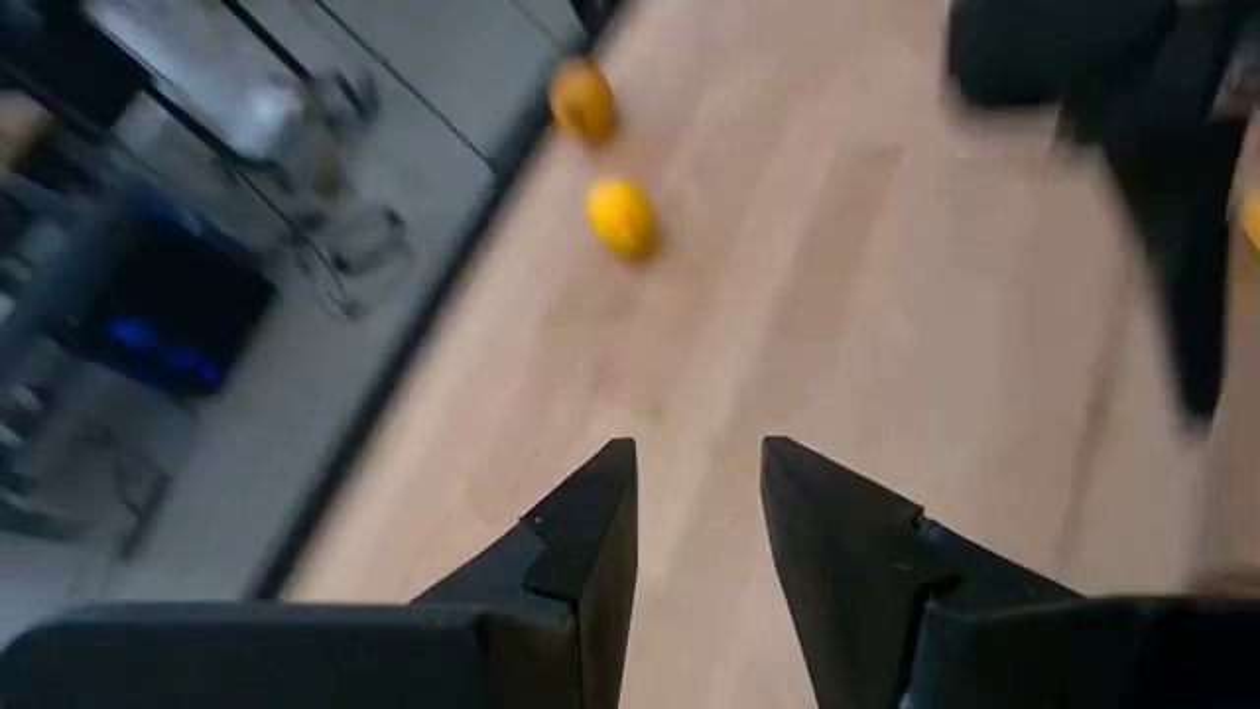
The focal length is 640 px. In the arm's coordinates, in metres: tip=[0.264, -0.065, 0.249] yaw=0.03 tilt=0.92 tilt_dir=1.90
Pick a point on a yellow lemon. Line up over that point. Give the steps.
Yellow lemon: pixel (619, 205)
Going straight down, the gripper lands at: (848, 635)
Gap right in the picture ≈ -0.119 m
Gap up in the picture ≈ 0.309 m
Picture right, in the arm's axes = (cos(yaw), sin(yaw)) = (cos(0.03), sin(0.03)) = (1.000, 0.030)
Picture up, in the arm's axes = (-sin(yaw), cos(yaw)) = (-0.030, 1.000)
Move = gap right · picture right + gap up · picture up = -0.119 · (1.000, 0.030) + 0.309 · (-0.030, 1.000) = (-0.128, 0.305) m
Goal = tip + move = (0.264, -0.065) + (-0.128, 0.305) = (0.136, 0.240) m
Length of the move = √((-0.128)² + 0.305²) = 0.331 m
Lined up to begin with (within 0.02 m)? 0.331 ≥ 0.02, so no
